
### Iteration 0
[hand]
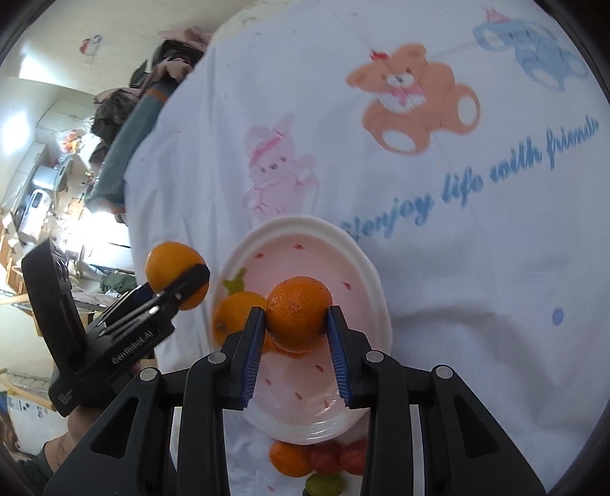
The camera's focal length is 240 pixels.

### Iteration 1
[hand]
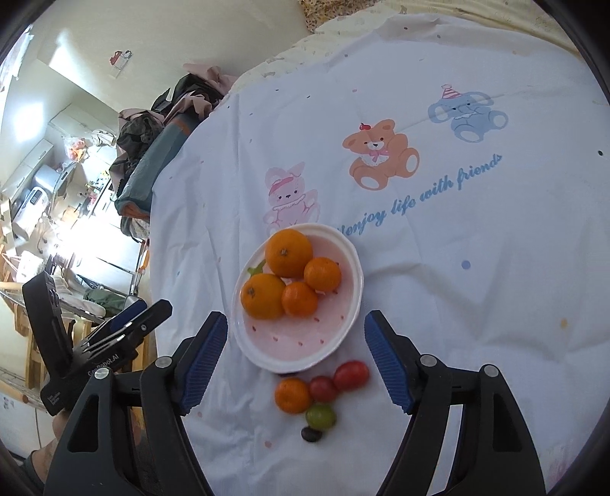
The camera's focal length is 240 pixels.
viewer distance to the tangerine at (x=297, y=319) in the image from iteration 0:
11.2 cm.
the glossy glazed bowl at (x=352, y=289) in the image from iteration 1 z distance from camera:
25.4 cm.
